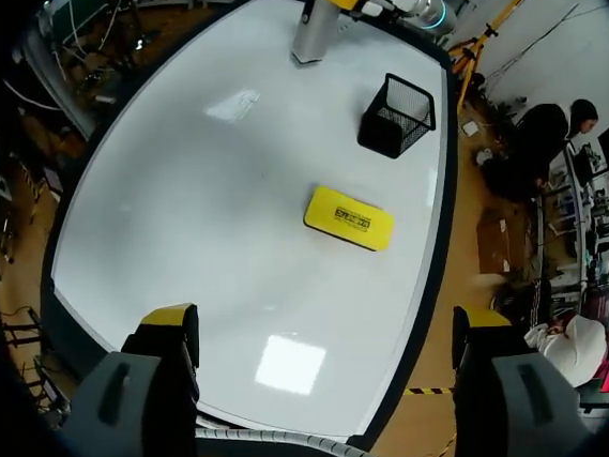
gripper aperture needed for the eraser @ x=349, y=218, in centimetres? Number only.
5.2
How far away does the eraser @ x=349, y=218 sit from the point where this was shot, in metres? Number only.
0.271
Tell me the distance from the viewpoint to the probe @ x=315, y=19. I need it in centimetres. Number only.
23.3
